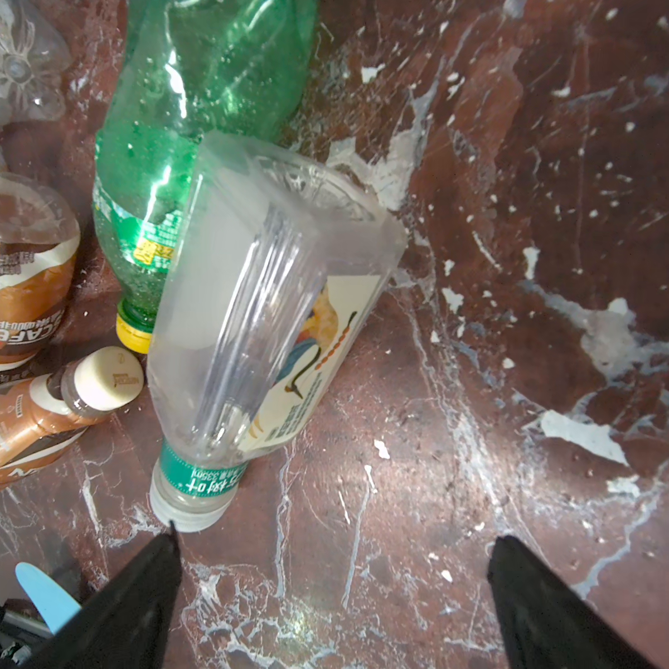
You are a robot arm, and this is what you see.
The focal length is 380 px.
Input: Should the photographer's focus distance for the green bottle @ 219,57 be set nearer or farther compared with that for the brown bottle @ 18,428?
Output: nearer
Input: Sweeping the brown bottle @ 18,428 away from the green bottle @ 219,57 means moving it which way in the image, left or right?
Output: left
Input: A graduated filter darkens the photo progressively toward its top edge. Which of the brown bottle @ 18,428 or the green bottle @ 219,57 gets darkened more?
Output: the green bottle
